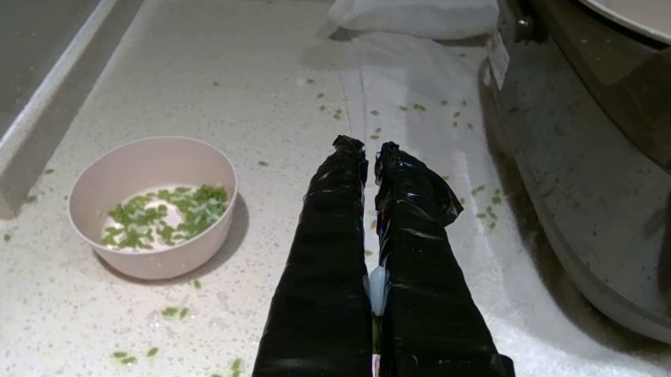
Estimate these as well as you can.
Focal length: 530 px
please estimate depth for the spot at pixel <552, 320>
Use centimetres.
About 36.5 cm.
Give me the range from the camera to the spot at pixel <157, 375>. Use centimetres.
About 32.5 cm.
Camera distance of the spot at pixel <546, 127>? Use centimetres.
About 36.0 cm.
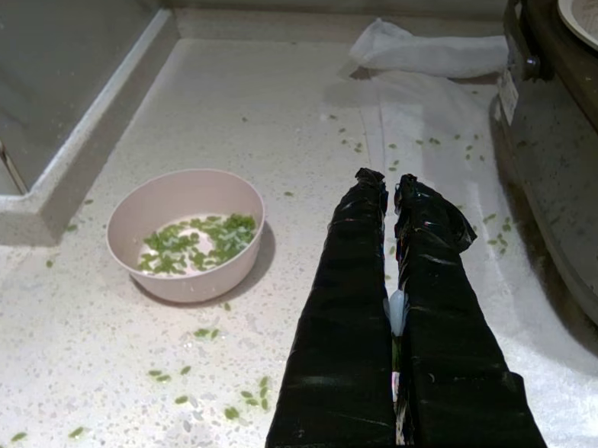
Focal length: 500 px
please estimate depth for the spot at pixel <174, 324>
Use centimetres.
About 37.8 cm.
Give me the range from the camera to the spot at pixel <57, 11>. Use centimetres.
About 46.1 cm.
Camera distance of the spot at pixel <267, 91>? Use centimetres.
About 62.3 cm.
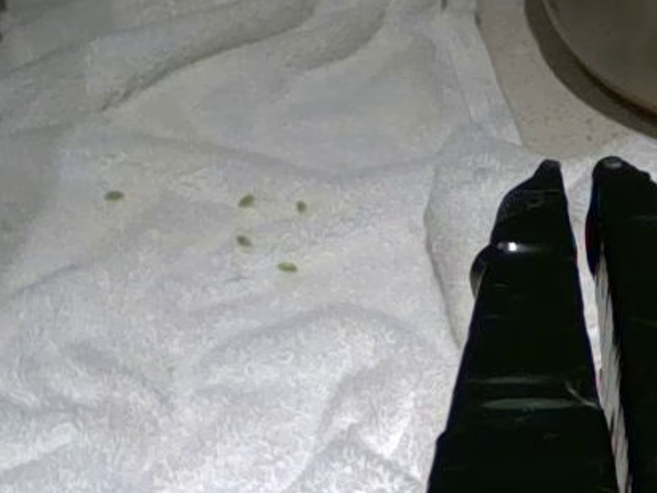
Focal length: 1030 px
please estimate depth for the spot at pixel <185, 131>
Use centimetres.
About 52.1 cm.
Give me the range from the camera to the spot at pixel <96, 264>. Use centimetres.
About 45.8 cm.
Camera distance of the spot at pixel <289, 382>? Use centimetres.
About 39.8 cm.
